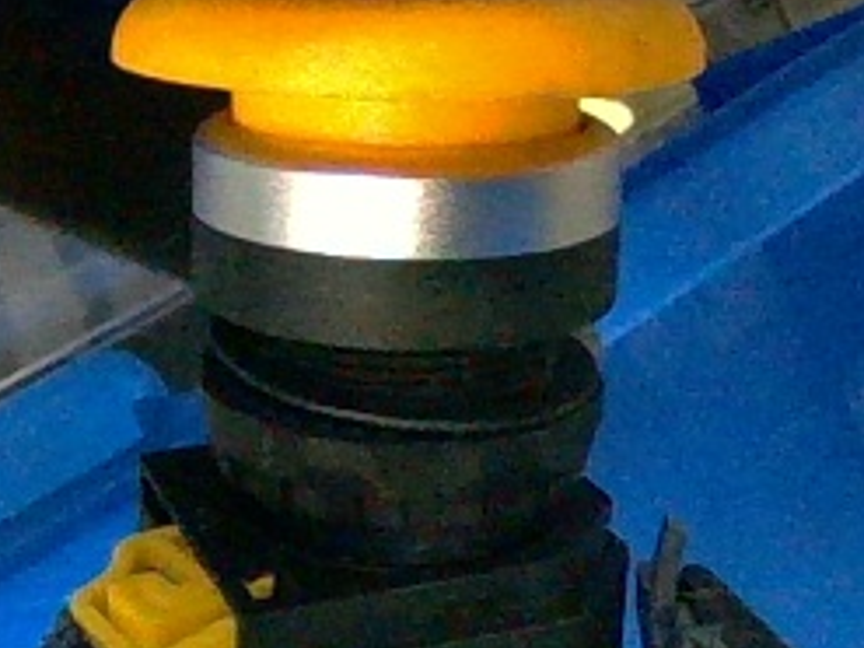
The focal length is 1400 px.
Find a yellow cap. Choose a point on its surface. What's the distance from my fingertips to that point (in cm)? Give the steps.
Where the fingertips would meet: at (417, 597), depth ≈ 10.0 cm
Yellow cap: at (383, 57), depth ≈ 7.7 cm
Forward = object depth - fingertip depth = 7.7 - 10.0 = -2.3 cm
Right of the fingertips ≈ -0.4 cm
Down from the fingertips ≈ -3.5 cm
Distance = sqrt(forward^2 + right^2 + down^2) = sqrt((-2.3)^2 + (-0.4)^2 + (-3.5)^2) = 4.2 cm
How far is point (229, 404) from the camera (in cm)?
8.8
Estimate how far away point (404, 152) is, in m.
0.08
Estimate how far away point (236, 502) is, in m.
0.09
